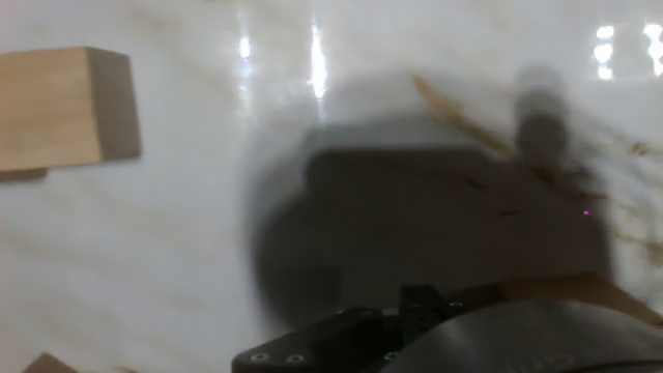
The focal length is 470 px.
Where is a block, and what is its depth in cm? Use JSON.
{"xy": [67, 103], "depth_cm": 19.6}
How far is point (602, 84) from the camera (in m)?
0.251
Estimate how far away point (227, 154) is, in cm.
24.9
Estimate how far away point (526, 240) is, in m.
0.262
